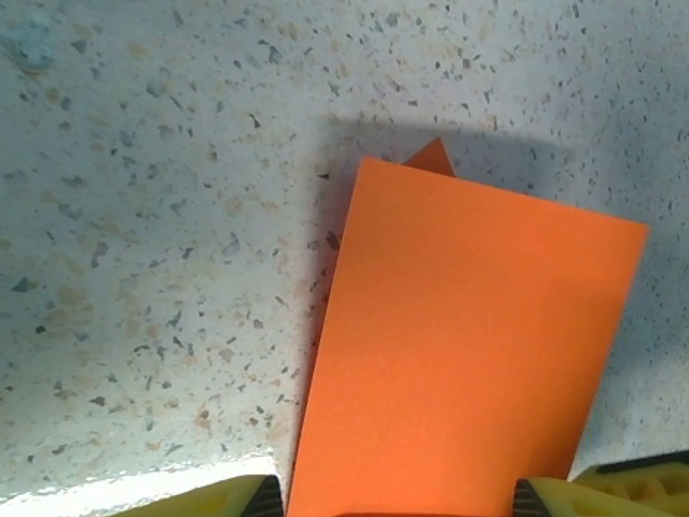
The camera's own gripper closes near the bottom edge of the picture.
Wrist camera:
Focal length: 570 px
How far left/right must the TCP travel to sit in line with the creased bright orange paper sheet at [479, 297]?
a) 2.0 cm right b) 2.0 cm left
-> a)
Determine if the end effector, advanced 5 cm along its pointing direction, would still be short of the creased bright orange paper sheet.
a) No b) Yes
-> b)
